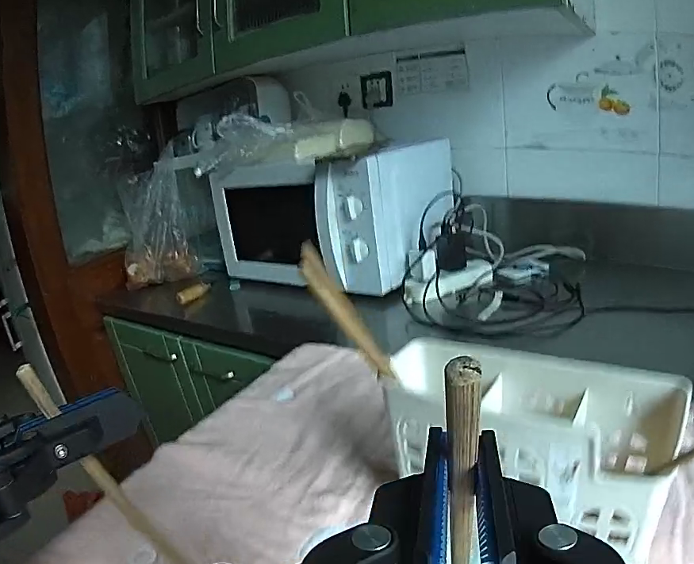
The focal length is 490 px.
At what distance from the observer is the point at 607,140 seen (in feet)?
2.813

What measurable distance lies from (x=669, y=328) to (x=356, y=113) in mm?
885

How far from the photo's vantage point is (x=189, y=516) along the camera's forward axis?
40.4 cm

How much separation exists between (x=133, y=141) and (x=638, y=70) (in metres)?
1.340

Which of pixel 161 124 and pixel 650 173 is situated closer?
pixel 650 173

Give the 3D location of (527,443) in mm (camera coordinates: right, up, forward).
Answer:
(100, -91, 251)

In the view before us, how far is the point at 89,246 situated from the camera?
1267 mm

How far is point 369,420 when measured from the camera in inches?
20.01

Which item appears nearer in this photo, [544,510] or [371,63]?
[544,510]

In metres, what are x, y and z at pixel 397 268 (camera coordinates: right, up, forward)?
(0.090, 0.024, 0.873)

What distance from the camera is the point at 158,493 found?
0.439 m

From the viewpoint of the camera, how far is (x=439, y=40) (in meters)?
0.951

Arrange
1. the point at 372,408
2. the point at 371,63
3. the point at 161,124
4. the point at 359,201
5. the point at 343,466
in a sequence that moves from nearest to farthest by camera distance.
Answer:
the point at 343,466 → the point at 372,408 → the point at 359,201 → the point at 371,63 → the point at 161,124

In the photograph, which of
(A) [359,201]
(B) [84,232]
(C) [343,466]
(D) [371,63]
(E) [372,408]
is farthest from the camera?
(B) [84,232]

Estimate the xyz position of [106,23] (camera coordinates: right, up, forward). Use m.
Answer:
(-0.743, 0.749, 1.164)

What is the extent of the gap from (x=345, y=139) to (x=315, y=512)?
2.678ft

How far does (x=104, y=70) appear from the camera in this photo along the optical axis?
1.205 m

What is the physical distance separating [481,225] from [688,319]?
0.500 m

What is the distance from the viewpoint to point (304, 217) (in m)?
0.907

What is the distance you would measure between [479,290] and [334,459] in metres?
0.481

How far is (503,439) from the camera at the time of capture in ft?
0.855

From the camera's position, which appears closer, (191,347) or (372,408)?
(372,408)

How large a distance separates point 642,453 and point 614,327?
44.4 centimetres
